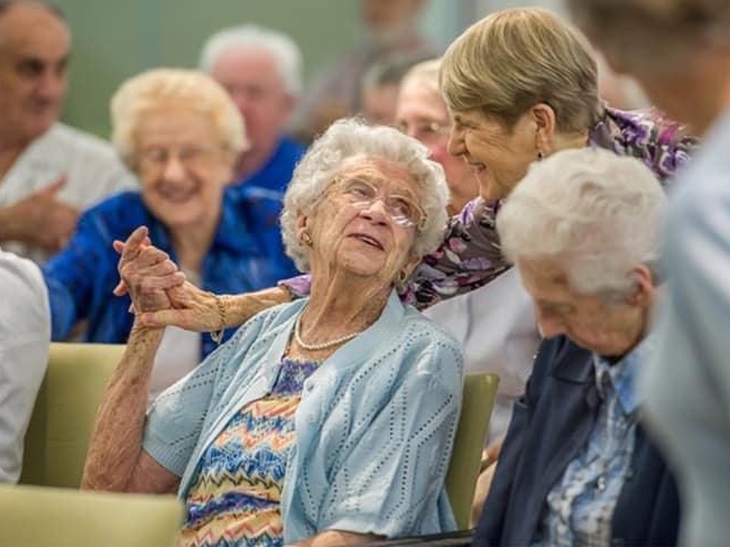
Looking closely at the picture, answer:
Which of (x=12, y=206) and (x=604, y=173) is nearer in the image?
(x=604, y=173)

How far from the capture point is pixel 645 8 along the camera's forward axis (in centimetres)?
260

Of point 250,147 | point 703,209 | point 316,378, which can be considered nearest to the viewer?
point 703,209

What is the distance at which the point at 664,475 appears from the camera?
4.14 m

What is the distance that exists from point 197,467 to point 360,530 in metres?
0.55

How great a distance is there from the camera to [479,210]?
554 cm

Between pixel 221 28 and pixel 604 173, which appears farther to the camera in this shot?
pixel 221 28

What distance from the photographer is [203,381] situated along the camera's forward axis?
5486 mm

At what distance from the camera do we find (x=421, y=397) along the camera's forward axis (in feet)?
16.1

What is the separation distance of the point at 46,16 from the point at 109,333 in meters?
2.67

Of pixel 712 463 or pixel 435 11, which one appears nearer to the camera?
pixel 712 463

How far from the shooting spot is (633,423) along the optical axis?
4.29m

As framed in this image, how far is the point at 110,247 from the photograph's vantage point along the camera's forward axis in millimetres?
7756

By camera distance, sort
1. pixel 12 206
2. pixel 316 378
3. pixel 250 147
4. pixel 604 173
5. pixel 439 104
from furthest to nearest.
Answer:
1. pixel 250 147
2. pixel 12 206
3. pixel 439 104
4. pixel 316 378
5. pixel 604 173

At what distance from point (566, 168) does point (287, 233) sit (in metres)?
1.52

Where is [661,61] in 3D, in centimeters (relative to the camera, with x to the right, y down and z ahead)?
(28, -20, 263)

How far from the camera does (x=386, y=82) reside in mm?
10180

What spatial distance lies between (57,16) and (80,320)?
2566 millimetres

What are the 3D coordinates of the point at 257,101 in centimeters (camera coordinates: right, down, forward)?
(-43, -69, 1122)

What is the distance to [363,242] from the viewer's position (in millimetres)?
5272

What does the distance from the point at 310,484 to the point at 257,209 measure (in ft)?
11.4

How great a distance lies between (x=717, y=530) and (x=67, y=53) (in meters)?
7.67

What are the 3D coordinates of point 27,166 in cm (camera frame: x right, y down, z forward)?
(-115, -37, 955)
